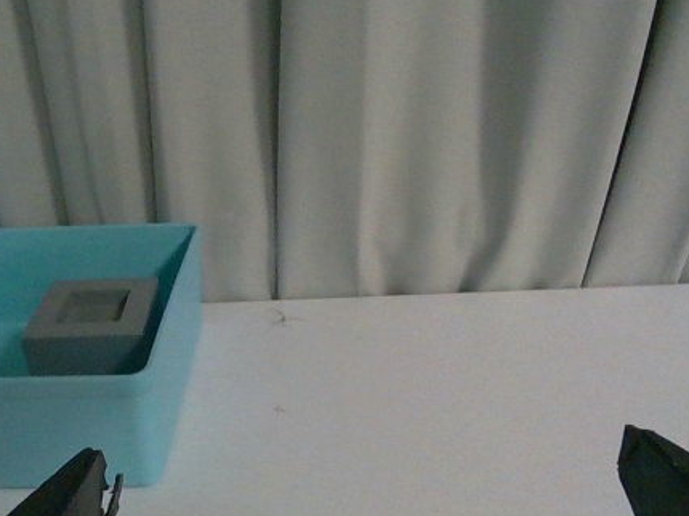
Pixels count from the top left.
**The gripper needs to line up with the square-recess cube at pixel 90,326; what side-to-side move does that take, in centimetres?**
left by 15.6

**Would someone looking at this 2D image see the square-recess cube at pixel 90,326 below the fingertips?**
no

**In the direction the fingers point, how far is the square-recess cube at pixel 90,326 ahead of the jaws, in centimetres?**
33.1

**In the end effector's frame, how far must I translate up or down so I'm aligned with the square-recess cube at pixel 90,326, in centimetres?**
down by 18.0

